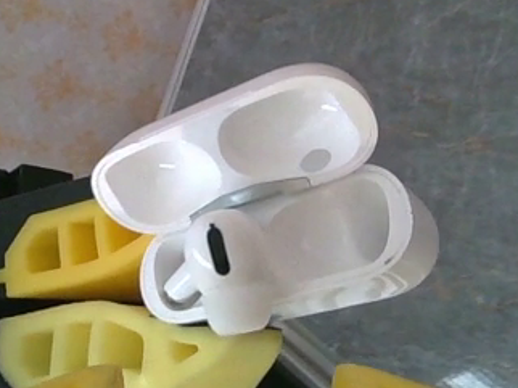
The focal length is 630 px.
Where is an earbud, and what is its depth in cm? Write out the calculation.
Position in the image: (229, 268)
Edges: (185, 238), (272, 304)
Apparent size = sqrt((272 - 185)**2 + (304 - 238)**2) = 109 px
Real size ~ 2.0 cm
Distance = focal length * real size / apparent size = 630 * 2.0 / 109 = 11.6 cm
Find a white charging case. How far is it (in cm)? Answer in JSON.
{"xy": [275, 147], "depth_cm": 11.9}
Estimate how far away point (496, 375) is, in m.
0.39
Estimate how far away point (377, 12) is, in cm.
49.5
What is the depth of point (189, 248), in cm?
11.9
